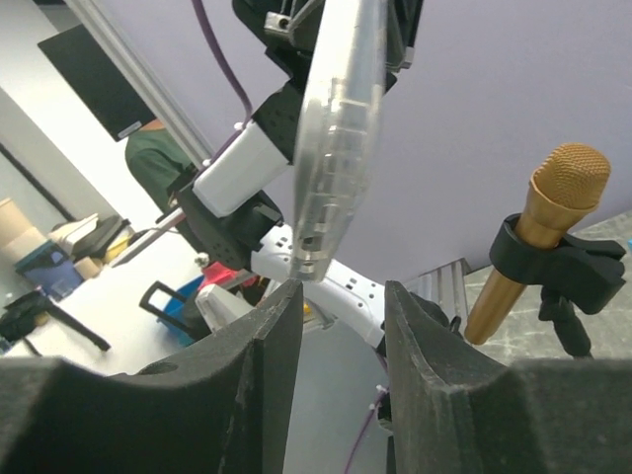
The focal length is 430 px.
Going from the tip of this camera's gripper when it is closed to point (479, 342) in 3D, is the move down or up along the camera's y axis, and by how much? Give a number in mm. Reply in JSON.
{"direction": "down", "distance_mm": 90}

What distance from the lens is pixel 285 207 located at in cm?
81.3

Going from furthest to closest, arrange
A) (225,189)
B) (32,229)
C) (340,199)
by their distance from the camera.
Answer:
(32,229) → (225,189) → (340,199)

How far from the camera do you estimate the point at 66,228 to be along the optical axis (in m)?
3.00

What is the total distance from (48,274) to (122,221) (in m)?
0.59

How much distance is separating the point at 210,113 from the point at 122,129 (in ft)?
0.87

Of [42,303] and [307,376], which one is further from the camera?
[42,303]

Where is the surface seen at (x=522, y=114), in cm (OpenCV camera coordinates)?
(32.5, -19.3, 64.1)

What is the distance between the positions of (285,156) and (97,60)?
24.95 inches

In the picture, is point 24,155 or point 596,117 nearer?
point 596,117

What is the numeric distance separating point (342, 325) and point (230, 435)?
2.673ft

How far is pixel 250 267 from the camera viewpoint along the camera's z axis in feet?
1.85

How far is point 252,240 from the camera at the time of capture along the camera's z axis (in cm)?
54.2

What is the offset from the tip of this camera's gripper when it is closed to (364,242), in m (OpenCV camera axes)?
(0.086, -0.008, 0.673)

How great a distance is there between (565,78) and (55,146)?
3.22 m

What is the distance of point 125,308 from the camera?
275.8 centimetres

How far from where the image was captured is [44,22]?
340.6 cm

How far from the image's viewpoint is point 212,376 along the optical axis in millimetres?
68

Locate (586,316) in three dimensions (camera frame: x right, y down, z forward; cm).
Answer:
(35.6, 10.5, 52.9)

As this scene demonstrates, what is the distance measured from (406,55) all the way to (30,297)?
2.83 metres

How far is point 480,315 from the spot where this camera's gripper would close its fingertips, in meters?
0.30

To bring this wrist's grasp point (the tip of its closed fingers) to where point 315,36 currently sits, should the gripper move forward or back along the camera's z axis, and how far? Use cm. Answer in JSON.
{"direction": "forward", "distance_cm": 5.9}

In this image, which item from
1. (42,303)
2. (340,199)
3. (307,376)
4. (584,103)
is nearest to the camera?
(340,199)

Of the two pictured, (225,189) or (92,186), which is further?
(92,186)

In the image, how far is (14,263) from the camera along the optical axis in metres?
2.71

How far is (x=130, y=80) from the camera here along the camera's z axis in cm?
72.9

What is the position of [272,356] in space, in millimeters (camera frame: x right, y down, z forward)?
(-10, 28, 100)
